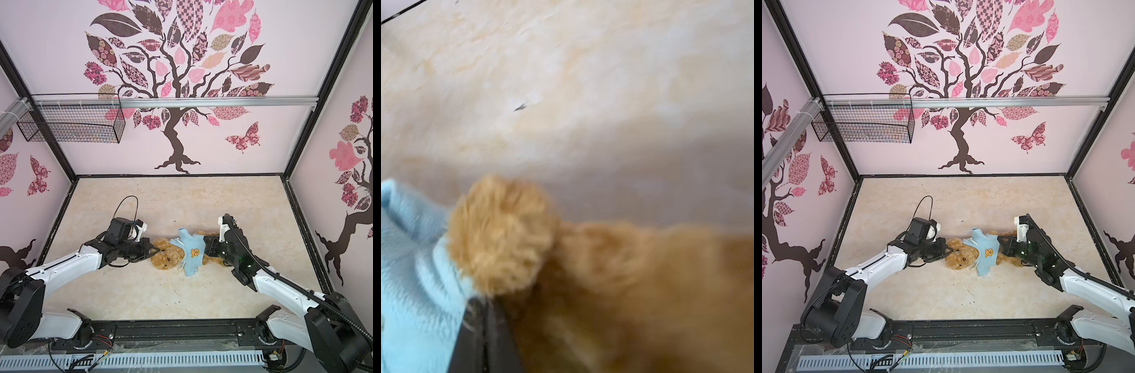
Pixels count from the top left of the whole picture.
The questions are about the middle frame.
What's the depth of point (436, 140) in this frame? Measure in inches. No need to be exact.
13 inches.

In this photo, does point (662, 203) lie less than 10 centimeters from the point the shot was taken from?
No.

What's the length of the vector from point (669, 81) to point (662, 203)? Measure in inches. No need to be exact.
4 inches.

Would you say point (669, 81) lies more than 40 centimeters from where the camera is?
No.

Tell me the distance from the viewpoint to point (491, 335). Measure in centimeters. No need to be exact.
8 centimeters.

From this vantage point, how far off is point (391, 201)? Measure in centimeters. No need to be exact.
13 centimeters.

